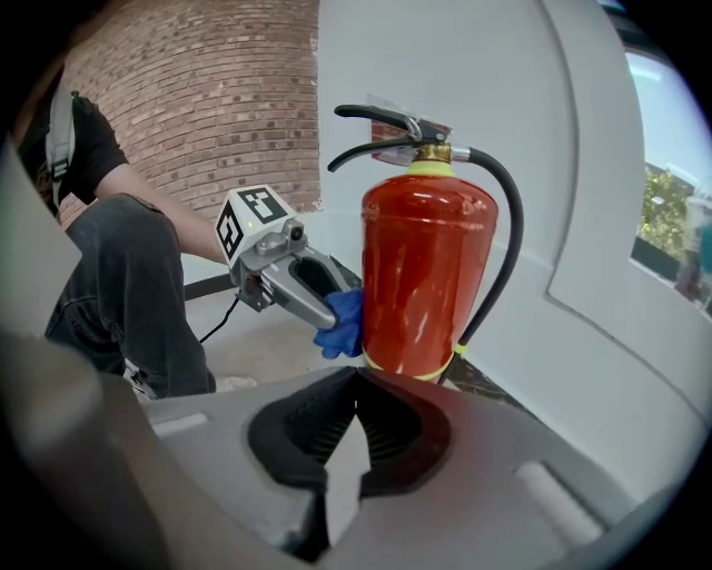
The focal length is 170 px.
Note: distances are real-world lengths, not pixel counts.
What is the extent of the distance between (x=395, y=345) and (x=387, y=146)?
187 mm

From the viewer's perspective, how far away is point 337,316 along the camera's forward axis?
180 mm

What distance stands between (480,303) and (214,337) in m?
0.817

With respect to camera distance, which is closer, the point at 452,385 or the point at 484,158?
the point at 484,158

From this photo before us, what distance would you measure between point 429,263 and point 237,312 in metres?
0.793

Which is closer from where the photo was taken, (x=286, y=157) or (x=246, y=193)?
(x=246, y=193)

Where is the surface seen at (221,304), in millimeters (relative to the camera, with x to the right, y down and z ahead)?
(-665, 95, 689)

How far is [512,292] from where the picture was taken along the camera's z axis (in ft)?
0.713

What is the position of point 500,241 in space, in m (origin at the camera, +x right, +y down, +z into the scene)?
(0.236, -0.073, 0.226)

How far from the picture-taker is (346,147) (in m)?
0.563

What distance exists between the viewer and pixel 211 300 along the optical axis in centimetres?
72.5

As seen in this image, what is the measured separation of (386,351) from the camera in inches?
6.39

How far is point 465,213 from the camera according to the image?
3.68 inches

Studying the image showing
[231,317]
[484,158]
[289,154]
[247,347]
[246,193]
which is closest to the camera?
[484,158]

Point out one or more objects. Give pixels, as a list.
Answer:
- handle [373, 112]

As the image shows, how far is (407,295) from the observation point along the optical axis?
0.129m

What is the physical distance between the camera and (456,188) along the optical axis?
0.095 meters

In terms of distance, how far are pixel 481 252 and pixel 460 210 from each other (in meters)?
0.038
